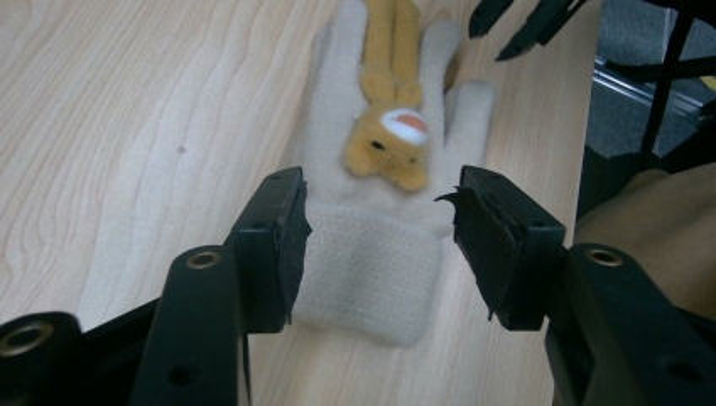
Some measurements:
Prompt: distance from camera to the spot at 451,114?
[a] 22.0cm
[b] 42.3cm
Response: a

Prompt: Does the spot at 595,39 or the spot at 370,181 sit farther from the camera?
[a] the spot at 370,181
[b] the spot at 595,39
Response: b

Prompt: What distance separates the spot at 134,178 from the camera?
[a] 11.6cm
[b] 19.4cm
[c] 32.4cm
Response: b

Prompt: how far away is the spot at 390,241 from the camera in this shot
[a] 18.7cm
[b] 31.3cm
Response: a

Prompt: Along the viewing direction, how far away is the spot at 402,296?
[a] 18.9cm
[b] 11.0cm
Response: a

